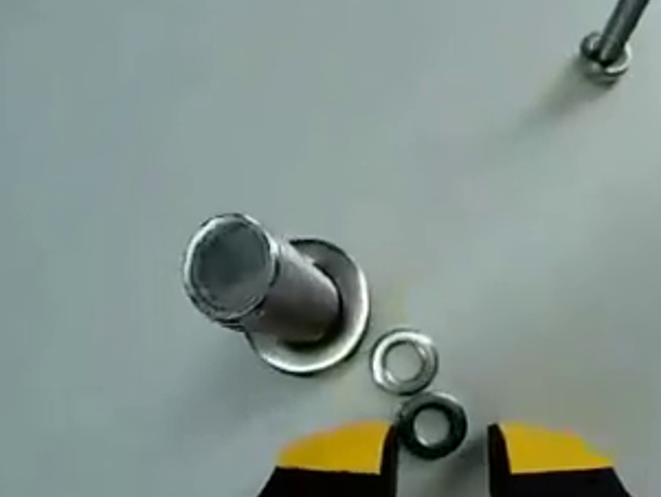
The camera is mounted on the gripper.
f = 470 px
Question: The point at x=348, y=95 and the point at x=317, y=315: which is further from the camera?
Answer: the point at x=348, y=95

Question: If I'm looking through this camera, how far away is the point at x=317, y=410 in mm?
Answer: about 134 mm

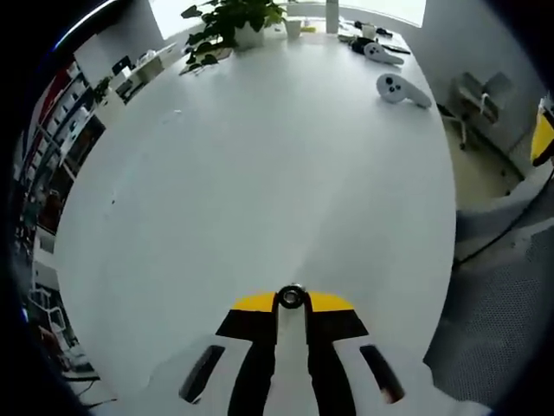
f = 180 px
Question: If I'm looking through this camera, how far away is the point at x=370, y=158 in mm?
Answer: about 233 mm

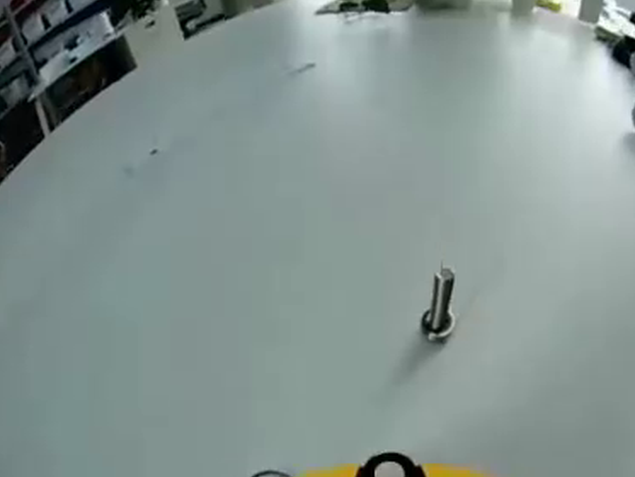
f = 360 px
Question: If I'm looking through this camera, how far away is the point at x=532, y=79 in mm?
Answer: about 401 mm

